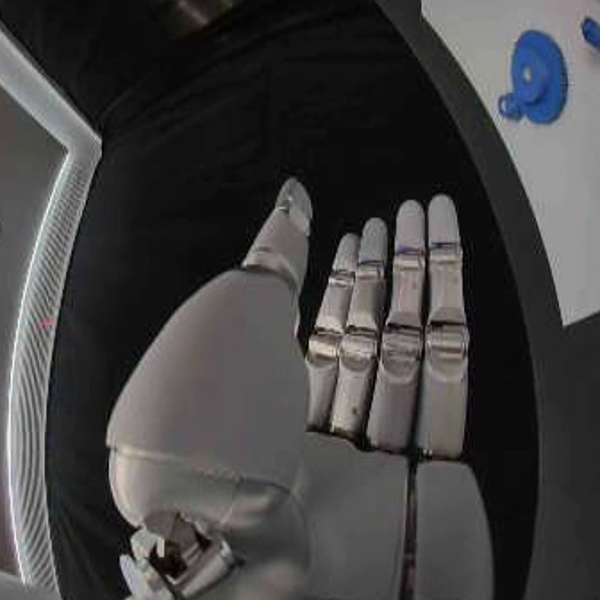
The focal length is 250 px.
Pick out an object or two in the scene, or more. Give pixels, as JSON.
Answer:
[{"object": "disc", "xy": [536, 74]}]

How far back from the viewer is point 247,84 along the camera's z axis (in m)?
0.852

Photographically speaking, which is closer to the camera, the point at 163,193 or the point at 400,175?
the point at 400,175

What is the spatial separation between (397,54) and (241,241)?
822 mm

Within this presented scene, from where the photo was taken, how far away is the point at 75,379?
2.579 feet

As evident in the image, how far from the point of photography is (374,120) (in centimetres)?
65.7

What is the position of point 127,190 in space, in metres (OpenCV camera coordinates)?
(-0.850, -0.437, 0.947)

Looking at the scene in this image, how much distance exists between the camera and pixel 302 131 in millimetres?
718

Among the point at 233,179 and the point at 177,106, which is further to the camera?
the point at 177,106

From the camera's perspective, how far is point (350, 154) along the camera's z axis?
65.3cm

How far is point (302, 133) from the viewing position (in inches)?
28.19

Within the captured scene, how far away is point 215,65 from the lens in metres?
0.970

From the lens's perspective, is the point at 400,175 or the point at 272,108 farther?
the point at 272,108

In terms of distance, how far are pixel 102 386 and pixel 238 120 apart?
1014 millimetres

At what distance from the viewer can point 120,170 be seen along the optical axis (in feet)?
3.334

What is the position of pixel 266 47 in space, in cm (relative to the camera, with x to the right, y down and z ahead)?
(-13.4, -95.5, 88.1)

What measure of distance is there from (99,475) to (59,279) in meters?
0.955

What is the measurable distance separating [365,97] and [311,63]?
28.9cm
